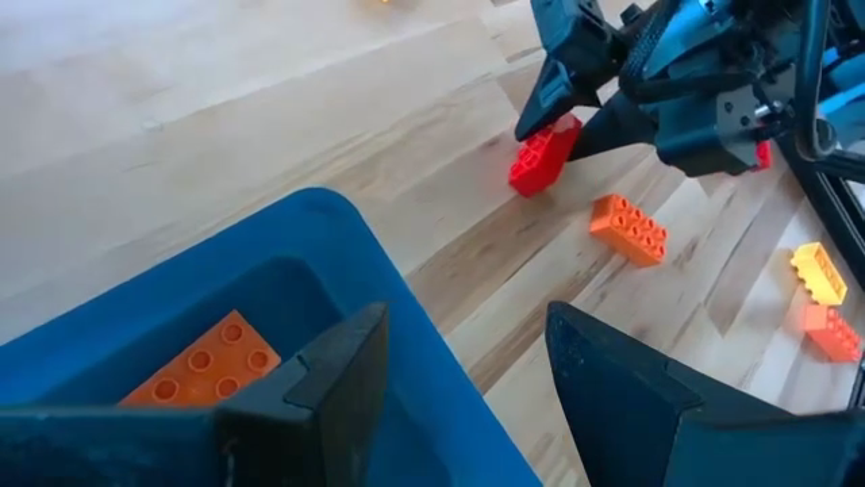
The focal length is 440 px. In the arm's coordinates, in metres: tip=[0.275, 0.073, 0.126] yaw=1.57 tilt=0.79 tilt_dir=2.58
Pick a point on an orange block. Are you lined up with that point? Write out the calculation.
Orange block: at (623, 227)
Spot straight below the gripper: (329, 355)
Gap right in the picture ≈ 0.215 m
Gap up in the picture ≈ 0.099 m
Picture right, in the arm's axes = (cos(yaw), sin(yaw)) = (cos(1.57), sin(1.57)) = (0.001, 1.000)
Picture up, in the arm's axes = (-sin(yaw), cos(yaw)) = (-1.000, 0.001)
Move = gap right × picture right + gap up × picture up = 0.215 × (0.001, 1.000) + 0.099 × (-1.000, 0.001) = (-0.099, 0.215) m
Target = tip + move = (0.275, 0.073) + (-0.099, 0.215) = (0.176, 0.288) m
Distance to move = √((-0.099)² + 0.215²) = 0.237 m
Lined up (within 0.02 m)? 0.237 ≥ 0.02, so no
